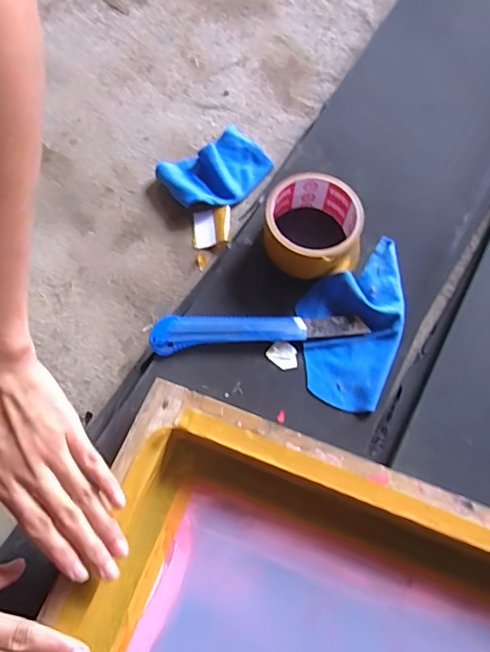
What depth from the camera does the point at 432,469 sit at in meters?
0.403

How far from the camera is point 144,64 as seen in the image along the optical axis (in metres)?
0.612

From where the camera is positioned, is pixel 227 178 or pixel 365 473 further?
pixel 227 178

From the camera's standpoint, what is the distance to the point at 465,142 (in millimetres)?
527

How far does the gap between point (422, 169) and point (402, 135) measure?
52 mm

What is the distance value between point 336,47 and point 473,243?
1.036ft

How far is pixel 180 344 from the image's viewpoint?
437mm

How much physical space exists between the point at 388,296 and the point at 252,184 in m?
0.210

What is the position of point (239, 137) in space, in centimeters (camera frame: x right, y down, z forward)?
(-0.6, -21.4, 56.9)

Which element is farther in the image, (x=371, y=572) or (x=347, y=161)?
(x=347, y=161)

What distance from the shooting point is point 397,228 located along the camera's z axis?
493 millimetres

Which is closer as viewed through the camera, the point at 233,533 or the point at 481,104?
the point at 233,533

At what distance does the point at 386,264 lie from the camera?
0.468 m

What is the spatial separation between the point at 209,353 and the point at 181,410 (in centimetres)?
6.9

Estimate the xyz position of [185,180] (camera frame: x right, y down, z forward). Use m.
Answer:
(-0.064, -0.155, 0.535)

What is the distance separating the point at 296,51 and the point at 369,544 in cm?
57.9

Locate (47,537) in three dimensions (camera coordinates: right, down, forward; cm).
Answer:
(-12.4, 13.3, 31.4)

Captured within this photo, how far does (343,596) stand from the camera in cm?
36.1

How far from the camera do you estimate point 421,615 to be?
359 millimetres

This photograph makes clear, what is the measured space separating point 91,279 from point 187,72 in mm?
294

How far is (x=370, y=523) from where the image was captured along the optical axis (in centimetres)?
38.3

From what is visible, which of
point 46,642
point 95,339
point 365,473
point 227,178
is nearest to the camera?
point 46,642

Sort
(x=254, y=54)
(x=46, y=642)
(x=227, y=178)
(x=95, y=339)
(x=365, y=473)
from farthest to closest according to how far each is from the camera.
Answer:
(x=254, y=54) > (x=227, y=178) > (x=95, y=339) > (x=365, y=473) > (x=46, y=642)
